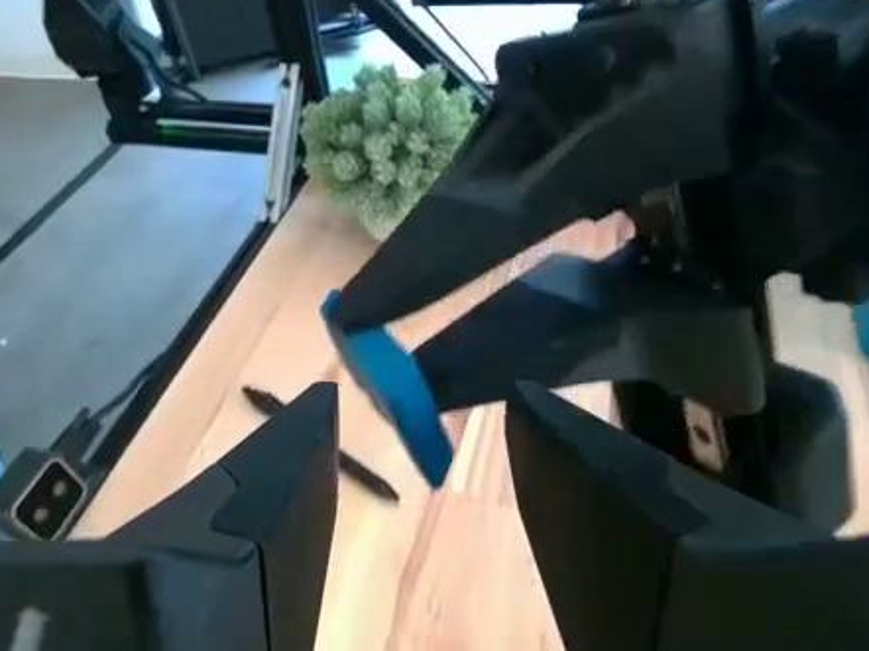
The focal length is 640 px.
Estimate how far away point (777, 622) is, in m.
0.047
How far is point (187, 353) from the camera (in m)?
0.513
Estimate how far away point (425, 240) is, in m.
0.120
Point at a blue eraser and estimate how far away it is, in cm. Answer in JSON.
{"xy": [382, 366], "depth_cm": 11.5}
